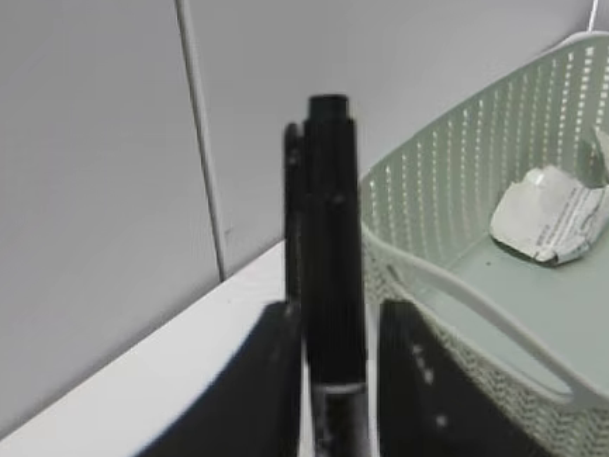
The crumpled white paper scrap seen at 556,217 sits 13.7 in from the camera.
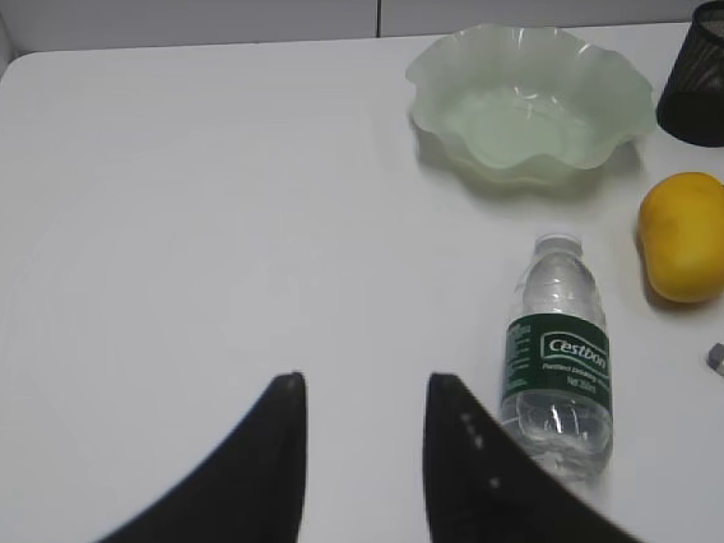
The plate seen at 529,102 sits 23.9 in from the camera.
